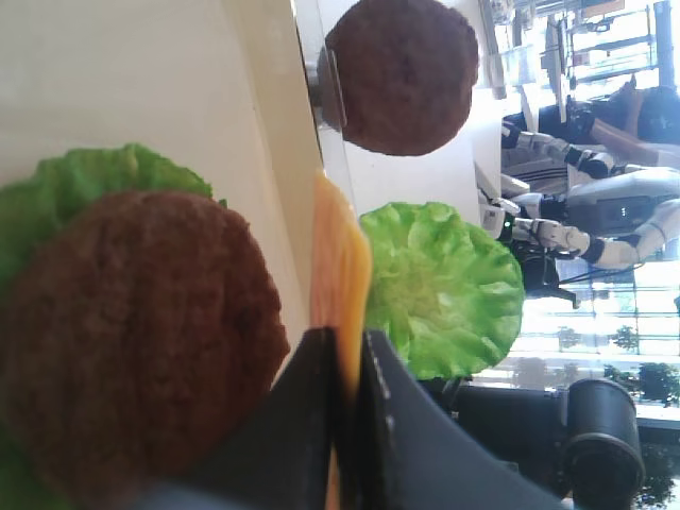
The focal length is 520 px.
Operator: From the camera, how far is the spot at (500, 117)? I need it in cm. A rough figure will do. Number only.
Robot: 112
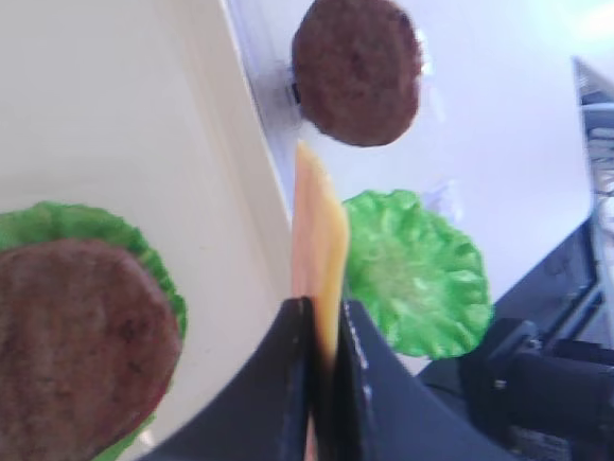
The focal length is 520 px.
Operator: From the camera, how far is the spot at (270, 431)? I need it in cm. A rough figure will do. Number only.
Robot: 7
